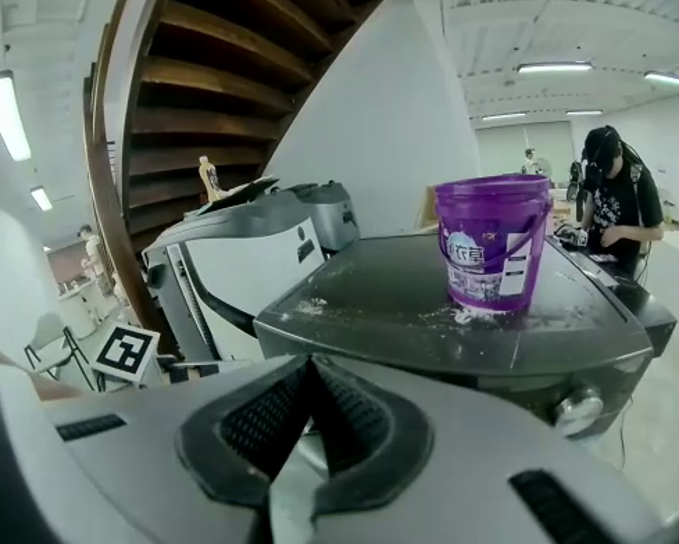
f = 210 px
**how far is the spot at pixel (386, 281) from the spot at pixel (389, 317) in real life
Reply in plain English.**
Straight line: 12.3 cm.

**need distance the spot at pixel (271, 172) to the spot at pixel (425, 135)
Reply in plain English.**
Looks like 128.7 cm.

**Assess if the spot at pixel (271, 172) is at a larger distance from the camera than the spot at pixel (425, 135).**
yes

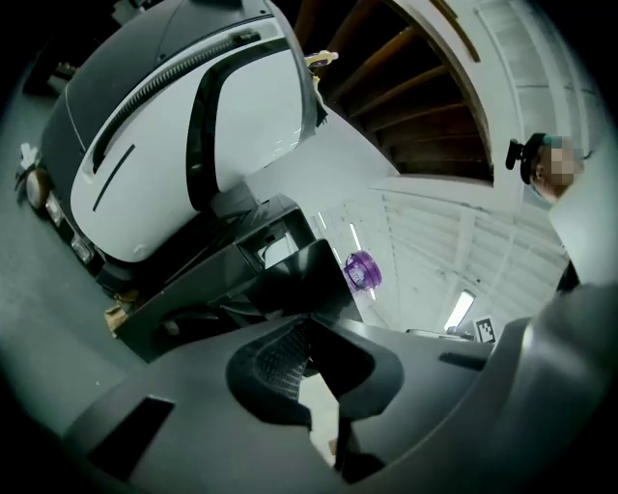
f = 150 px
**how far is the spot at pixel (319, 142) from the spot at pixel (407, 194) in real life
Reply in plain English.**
Straight line: 135.1 cm.

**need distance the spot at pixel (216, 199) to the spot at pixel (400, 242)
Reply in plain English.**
Looks like 325.9 cm.

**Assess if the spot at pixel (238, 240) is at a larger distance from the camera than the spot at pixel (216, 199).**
no

